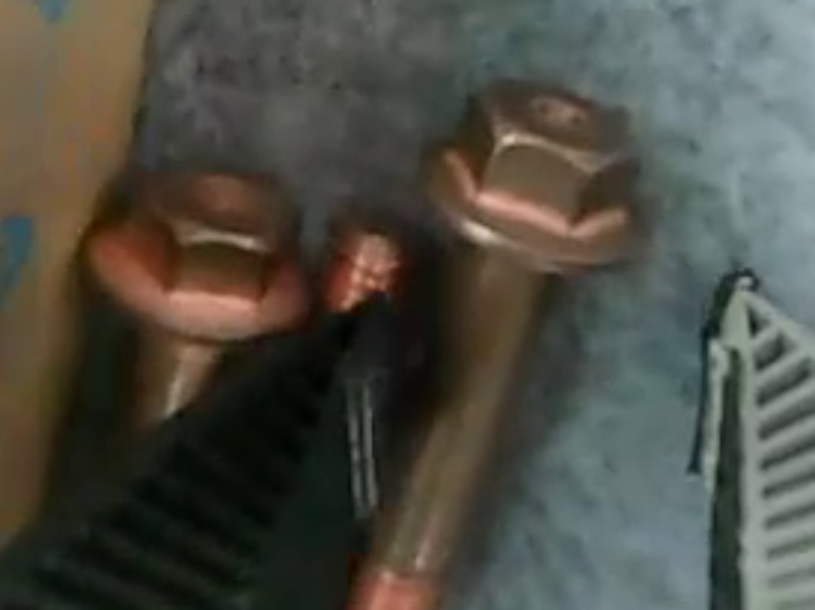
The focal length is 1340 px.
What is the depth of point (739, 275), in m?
0.12
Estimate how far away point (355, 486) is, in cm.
12.1
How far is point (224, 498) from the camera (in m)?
0.10
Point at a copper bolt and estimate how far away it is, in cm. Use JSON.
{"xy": [200, 260], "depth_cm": 11.3}
